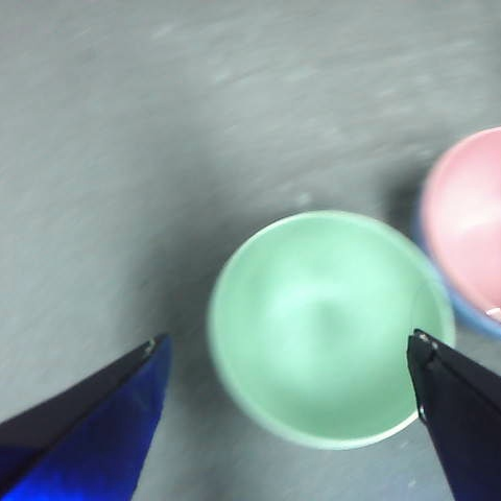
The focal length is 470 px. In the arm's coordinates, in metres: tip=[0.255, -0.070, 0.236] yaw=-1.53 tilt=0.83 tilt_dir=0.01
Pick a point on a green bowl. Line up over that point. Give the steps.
Green bowl: pixel (318, 302)
Where the gripper would land: (283, 422)
Error right in the image ≈ 0.028 m
Error up in the image ≈ 0.095 m
Image right, in the arm's axes = (cos(yaw), sin(yaw)) = (cos(-1.53), sin(-1.53)) = (0.041, -0.999)
Image up, in the arm's axes = (-sin(yaw), cos(yaw)) = (0.999, 0.041)
Move = error right * image right + error up * image up = 0.028 * (0.041, -0.999) + 0.095 * (0.999, 0.041) = (0.096, -0.024) m
New position = tip + move = (0.255, -0.070) + (0.096, -0.024) = (0.351, -0.094) m
Length of the move = sqrt(0.096^2 + (-0.024)^2) = 0.099 m
Lined up to begin with (within 0.02 m)? 0.099 >= 0.02, so no
